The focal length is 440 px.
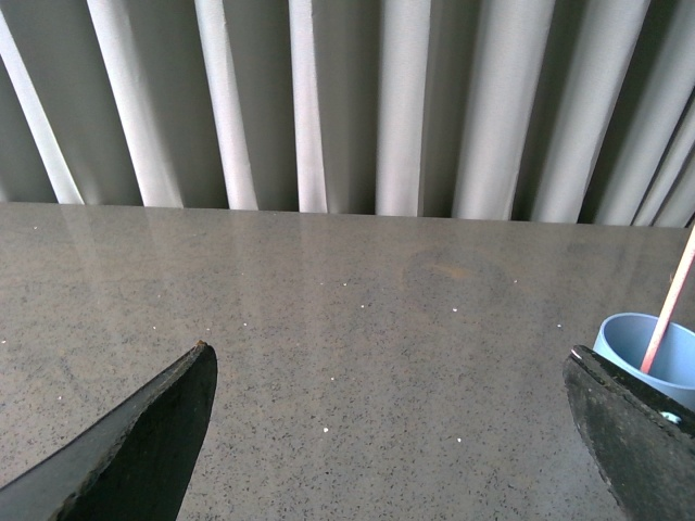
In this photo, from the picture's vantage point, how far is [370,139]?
26.82 inches

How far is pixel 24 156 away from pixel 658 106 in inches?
38.83

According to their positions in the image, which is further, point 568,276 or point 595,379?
point 568,276

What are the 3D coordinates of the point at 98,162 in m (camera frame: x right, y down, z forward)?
(-0.414, -0.173, 0.716)

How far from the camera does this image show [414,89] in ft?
1.972

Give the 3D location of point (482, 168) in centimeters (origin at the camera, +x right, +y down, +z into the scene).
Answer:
(21.1, -15.1, 67.1)

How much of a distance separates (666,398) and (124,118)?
0.735 meters

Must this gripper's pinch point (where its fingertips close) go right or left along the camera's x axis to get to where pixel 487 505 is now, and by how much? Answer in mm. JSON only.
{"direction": "right", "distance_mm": 93}

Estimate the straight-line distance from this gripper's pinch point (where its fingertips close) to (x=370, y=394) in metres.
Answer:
0.313

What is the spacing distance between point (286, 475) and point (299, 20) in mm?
517

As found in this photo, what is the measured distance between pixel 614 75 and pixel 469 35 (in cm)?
19.6

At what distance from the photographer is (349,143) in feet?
2.172

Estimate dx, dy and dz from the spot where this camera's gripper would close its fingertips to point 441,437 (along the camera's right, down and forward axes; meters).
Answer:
(0.070, 0.122, 0.258)

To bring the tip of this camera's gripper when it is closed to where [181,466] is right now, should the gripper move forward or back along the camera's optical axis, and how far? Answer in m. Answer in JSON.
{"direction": "back", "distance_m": 0.017}

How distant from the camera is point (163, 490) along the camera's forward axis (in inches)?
3.09

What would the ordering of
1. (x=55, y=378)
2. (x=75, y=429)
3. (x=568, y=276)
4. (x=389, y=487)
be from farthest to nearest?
(x=568, y=276)
(x=55, y=378)
(x=75, y=429)
(x=389, y=487)

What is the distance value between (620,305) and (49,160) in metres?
0.863

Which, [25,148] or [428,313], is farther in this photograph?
[25,148]

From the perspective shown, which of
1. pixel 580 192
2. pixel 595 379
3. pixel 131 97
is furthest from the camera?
pixel 580 192

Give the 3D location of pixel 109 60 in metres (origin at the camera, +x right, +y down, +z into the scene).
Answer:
(-0.329, -0.285, 0.593)

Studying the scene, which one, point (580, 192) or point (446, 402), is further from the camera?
point (580, 192)

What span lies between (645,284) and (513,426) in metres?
0.328

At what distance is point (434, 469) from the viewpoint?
1.099 feet

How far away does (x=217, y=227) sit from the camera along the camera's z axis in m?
0.698

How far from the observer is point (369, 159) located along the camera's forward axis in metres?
0.700

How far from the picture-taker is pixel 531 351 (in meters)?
0.450

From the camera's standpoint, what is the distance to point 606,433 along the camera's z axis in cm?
8.5
